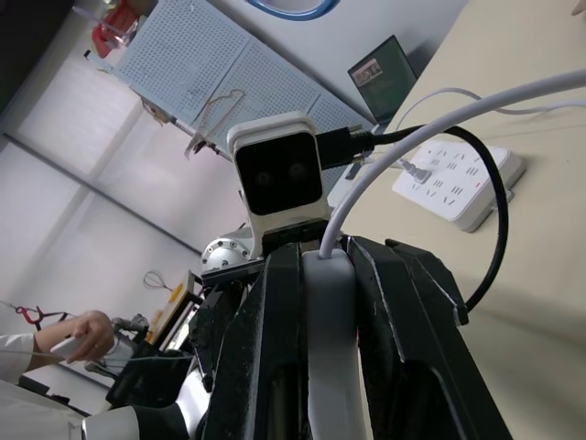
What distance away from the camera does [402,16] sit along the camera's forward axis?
91.9 cm

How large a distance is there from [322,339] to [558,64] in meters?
0.456

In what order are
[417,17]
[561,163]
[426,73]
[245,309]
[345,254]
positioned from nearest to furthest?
[245,309] < [345,254] < [561,163] < [426,73] < [417,17]

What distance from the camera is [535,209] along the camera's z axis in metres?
0.304

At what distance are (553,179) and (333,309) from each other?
0.312 meters

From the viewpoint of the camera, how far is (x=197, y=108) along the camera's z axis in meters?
1.580

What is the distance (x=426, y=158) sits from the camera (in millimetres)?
447

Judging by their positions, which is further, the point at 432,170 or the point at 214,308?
the point at 432,170

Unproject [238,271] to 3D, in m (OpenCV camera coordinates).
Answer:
(-0.025, 0.027, 0.184)

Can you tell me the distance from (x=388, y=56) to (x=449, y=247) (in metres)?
0.845

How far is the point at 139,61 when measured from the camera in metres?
1.494

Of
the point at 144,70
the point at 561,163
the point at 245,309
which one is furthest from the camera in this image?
the point at 144,70

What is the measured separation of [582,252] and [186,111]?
1.560m

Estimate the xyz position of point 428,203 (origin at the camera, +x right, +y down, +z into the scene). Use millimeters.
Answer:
(153, -18, 396)

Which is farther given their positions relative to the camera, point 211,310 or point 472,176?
point 472,176

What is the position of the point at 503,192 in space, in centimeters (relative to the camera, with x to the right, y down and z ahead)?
(13.0, -1.7, 21.8)

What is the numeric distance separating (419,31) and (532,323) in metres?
0.902

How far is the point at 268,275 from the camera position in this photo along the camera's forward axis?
0.252ft

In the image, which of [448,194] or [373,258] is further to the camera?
[448,194]

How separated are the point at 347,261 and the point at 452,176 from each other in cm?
33.4

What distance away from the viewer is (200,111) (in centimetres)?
158.4

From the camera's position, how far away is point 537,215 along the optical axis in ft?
0.980

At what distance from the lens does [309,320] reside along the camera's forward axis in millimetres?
86
